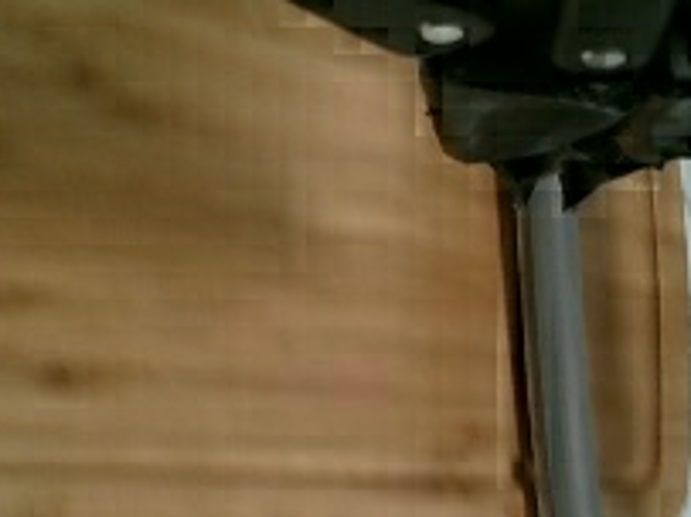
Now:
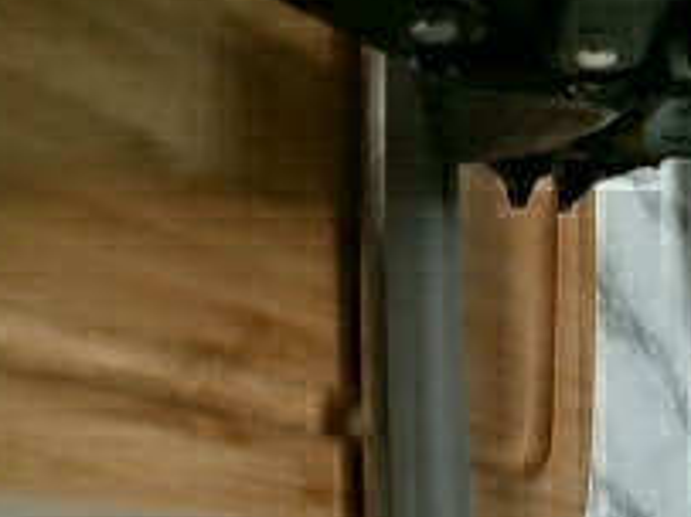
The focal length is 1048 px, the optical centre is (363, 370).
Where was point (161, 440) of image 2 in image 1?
[429, 504]
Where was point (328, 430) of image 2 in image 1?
[514, 478]
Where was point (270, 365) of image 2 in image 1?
[480, 451]
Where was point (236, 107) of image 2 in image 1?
[448, 305]
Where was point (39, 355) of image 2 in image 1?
[369, 472]
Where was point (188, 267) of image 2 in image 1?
[433, 406]
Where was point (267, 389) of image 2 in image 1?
[479, 465]
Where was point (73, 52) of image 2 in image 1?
[365, 305]
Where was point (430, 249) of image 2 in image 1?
[566, 379]
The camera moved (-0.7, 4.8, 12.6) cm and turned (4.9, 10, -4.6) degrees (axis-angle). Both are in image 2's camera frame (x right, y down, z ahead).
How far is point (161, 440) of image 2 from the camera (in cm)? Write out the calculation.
Match in image 1: (429, 504)
Lens distortion: small
Corrected for the turn = (429, 504) rotated by (-4.9, -10, 4.6) degrees = (230, 595)
Shift in y = 595 - 440 = 155 px
Pixels from centre = 595 - 370 = 225 px
Depth = (focal length × move down - pixels from centre × move ahead) / shift = (1048 × 4.8 - 225 × 12.6) / 155 = (5030.4 - 2835) / 155 = 2195.4 / 155 = 14.2 cm
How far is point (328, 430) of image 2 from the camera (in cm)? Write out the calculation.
Match in image 1: (514, 478)
Lens distortion: small
Corrected for the turn = (514, 478) rotated by (-4.9, -10, 4.6) degrees = (318, 573)
Shift in y = 573 - 430 = 143 px
Pixels from centre = 573 - 370 = 203 px
Depth = (focal length × move down - pixels from centre × move ahead) / shift = (1048 × 4.8 - 203 × 12.6) / 143 = (5030.4 - 2557.8) / 143 = 2472.6 / 143 = 17.3 cm
